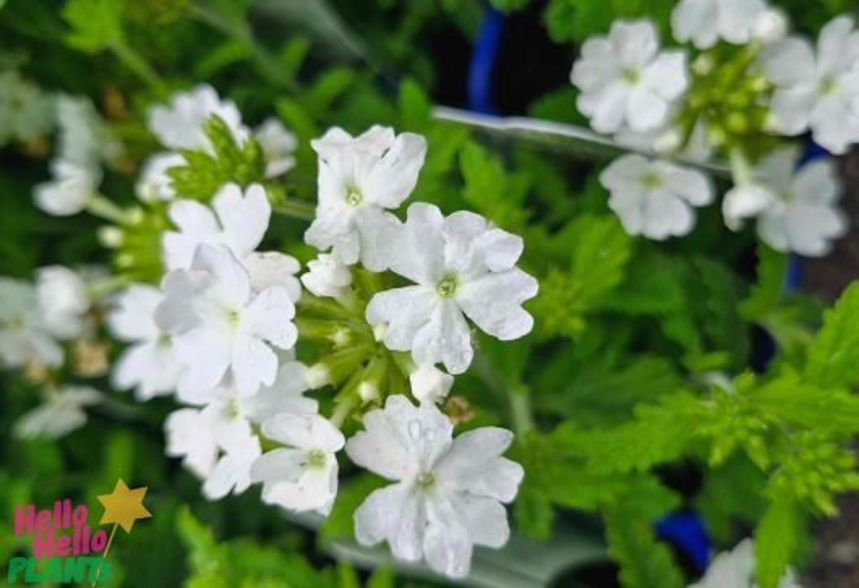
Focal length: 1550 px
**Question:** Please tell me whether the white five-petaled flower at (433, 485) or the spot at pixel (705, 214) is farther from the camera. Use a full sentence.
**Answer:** Between the spot at pixel (705, 214) and the white five-petaled flower at (433, 485), the one that lies farther from the camera is the spot at pixel (705, 214).

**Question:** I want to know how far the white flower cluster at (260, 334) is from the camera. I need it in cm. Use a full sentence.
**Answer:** The distance between the lens and the white flower cluster at (260, 334) is 17.5 cm.

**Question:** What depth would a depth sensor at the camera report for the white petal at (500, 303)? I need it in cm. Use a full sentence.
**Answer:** From where the picture was taken, the white petal at (500, 303) is about 17.3 cm away.

